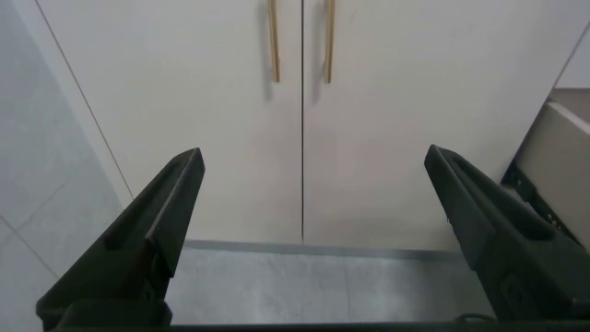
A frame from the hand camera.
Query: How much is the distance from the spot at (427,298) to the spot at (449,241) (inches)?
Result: Around 6.4 in
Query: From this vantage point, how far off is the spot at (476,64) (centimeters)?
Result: Around 45.5 cm
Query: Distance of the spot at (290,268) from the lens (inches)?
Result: Around 32.2 in
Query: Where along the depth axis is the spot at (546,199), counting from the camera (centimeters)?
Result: Around 49.9 cm
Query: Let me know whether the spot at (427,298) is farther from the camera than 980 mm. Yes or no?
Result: No
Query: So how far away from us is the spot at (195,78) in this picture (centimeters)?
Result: Around 50.2 cm
